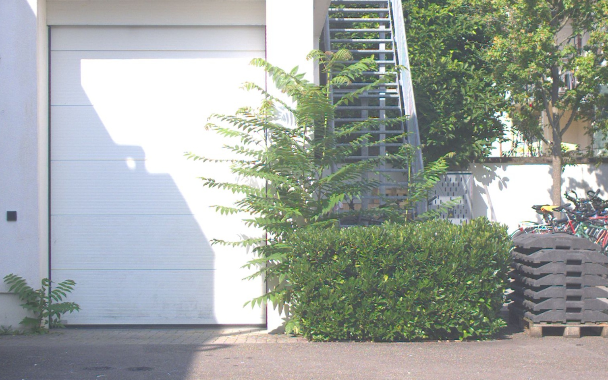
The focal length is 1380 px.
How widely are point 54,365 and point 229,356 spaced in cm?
159

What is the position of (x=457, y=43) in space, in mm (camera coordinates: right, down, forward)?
(2878, -2713, 25770)

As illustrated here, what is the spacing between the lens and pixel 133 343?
13298 mm

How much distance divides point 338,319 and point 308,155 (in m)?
1.66

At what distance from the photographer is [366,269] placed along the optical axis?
12.9 m

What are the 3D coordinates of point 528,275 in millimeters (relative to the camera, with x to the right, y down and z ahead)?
(2311, 879, 14247)

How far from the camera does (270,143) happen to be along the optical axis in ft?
50.4

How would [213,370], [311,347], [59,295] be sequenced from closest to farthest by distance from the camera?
[213,370] < [311,347] < [59,295]

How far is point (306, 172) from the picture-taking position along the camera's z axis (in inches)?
572

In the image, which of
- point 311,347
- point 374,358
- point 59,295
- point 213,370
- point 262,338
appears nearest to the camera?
point 213,370

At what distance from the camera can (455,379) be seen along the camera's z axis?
10753mm

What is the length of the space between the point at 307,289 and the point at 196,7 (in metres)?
4.01

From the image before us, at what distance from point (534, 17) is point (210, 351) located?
10.4m

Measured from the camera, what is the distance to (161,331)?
50.5 ft

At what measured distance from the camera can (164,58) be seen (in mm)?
15476

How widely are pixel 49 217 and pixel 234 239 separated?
209 cm

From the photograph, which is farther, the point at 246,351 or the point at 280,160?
the point at 280,160

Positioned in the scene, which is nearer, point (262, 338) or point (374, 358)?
point (374, 358)

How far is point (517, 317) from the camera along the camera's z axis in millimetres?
14929

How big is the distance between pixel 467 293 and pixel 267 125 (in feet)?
9.41

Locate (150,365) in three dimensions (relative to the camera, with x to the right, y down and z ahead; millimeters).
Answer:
(-1256, 1425, 11285)

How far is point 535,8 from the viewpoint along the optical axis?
69.0 feet

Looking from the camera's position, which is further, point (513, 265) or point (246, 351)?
point (513, 265)
